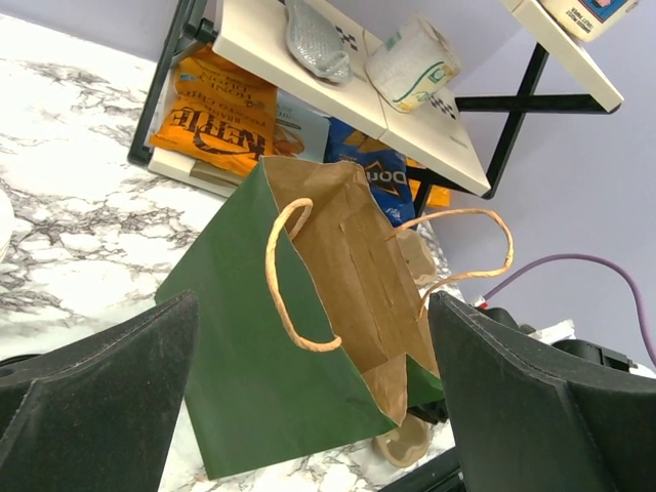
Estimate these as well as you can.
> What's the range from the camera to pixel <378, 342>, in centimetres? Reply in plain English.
From the lens, pixel <378, 342> is about 34.7 cm away.
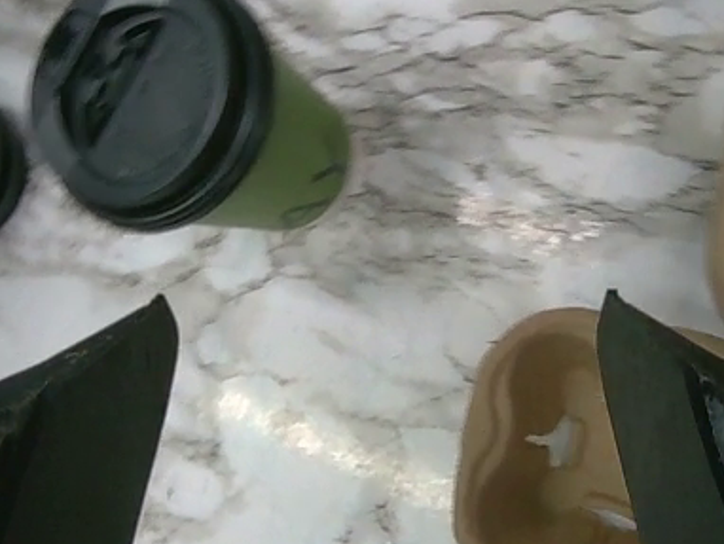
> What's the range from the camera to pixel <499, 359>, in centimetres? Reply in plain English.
From the lens, pixel <499, 359> is about 26.2 cm away.
